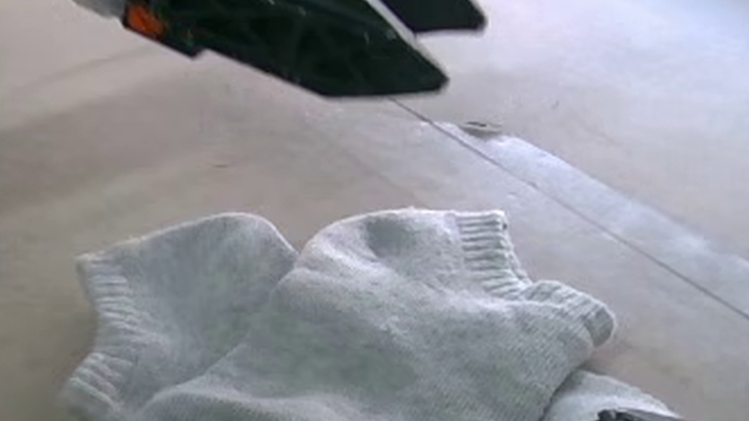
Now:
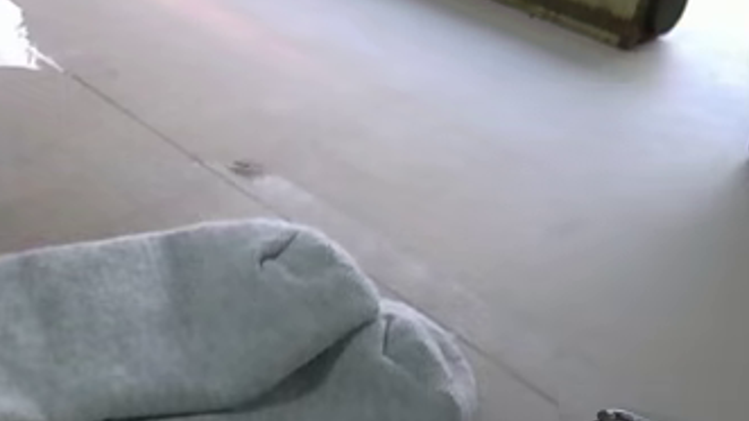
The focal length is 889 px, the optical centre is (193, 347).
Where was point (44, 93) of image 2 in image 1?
hidden
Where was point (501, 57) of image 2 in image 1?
out of view
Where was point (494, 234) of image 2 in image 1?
out of view
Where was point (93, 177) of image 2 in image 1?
[313, 136]
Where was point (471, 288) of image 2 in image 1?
out of view
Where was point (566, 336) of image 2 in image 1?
out of view
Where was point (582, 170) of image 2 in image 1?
out of view
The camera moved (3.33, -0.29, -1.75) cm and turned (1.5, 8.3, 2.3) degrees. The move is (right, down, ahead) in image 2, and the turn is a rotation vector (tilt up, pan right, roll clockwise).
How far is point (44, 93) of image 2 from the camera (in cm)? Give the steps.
In image 1: hidden, so can't triangulate
Depth by eye: about 41.1 cm
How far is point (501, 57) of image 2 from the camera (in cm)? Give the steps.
In image 1: out of view, so can't triangulate
Depth by eye: about 42.9 cm
